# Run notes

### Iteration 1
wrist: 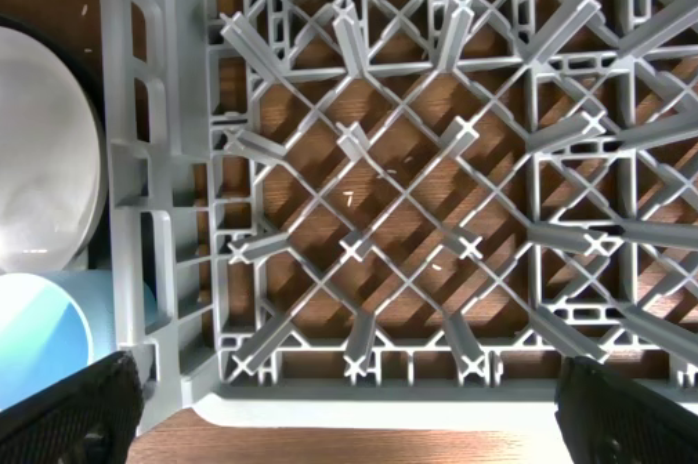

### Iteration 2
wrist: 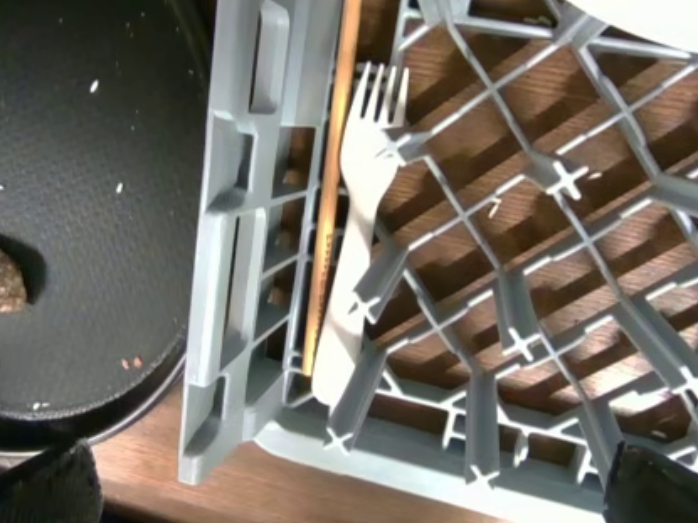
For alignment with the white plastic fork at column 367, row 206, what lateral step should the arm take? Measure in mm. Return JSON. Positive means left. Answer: {"left_mm": -5}
